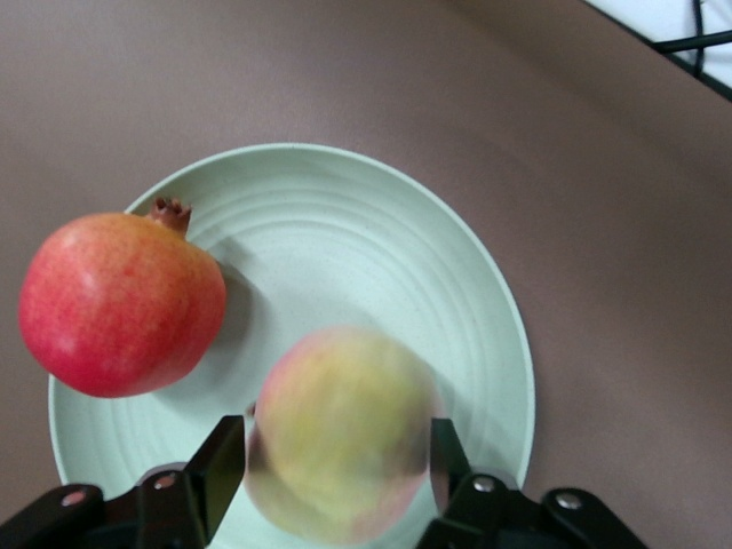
Of the point at (437,190) and the peach at (343,428), nearest the camera position is the peach at (343,428).
From the lens, the point at (331,114) is about 0.23 metres away.
The distance separating the point at (516,104) and the peach at (343,428) is roughly 0.17 metres.
